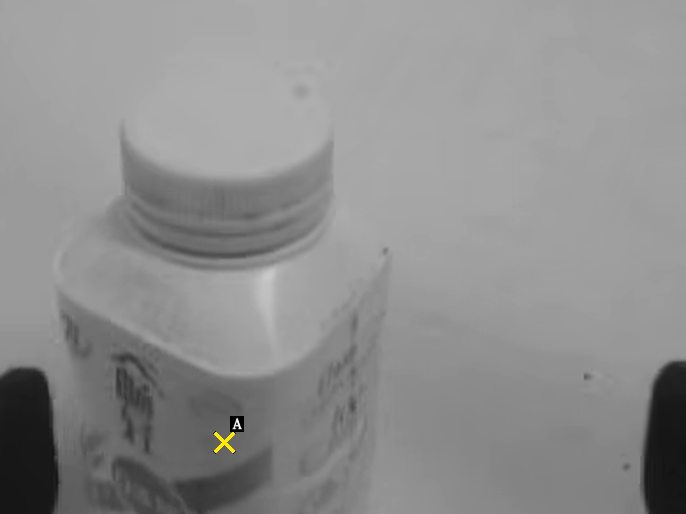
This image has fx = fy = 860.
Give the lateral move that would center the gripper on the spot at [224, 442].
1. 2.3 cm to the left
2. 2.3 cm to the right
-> 1
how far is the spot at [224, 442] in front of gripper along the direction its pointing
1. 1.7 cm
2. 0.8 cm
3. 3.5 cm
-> 3
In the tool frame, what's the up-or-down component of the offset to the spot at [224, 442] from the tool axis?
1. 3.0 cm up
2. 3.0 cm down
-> 2
